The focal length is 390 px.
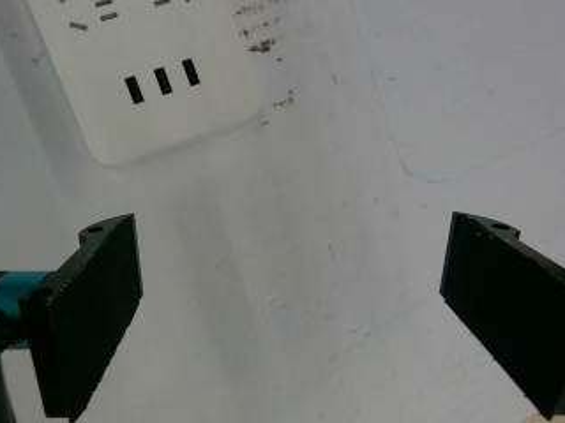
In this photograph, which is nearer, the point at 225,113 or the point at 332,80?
the point at 225,113

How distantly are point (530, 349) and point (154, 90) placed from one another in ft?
0.55

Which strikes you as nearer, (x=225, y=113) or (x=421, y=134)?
(x=225, y=113)

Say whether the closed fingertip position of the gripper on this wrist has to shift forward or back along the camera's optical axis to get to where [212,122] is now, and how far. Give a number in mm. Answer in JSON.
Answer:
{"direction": "forward", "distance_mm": 70}

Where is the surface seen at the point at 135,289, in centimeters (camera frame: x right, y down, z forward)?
(-4.0, 2.1, 10.0)

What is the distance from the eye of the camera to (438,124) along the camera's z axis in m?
0.26

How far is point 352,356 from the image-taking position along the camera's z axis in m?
0.25

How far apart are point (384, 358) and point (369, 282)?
5.1 centimetres

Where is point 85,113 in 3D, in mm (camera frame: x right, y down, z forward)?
(-89, -44, 165)

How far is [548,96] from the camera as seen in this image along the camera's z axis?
28.3cm

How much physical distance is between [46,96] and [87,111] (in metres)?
0.04

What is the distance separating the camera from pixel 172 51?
17.5cm

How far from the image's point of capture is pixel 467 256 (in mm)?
97

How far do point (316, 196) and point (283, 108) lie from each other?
5.6 centimetres

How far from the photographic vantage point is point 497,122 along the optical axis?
27.1cm

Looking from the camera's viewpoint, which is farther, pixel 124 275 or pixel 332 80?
pixel 332 80

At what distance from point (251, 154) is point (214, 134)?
0.02 meters

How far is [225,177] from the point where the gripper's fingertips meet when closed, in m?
0.11

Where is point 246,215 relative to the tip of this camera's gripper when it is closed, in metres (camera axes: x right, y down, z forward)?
(-0.020, -0.004, 0.108)

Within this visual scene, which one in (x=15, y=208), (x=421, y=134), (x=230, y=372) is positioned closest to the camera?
(x=15, y=208)

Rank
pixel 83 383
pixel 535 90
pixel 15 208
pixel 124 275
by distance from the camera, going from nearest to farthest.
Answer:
pixel 83 383
pixel 124 275
pixel 15 208
pixel 535 90

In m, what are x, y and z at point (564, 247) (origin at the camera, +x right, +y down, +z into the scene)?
(0.203, 0.026, 0.294)

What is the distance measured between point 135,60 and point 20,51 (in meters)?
0.07

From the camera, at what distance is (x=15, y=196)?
0.18 m

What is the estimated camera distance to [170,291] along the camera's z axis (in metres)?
0.21

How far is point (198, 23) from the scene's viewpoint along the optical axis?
0.18 metres

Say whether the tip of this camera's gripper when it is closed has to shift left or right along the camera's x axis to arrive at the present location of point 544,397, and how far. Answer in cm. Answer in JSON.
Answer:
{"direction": "right", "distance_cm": 4.9}
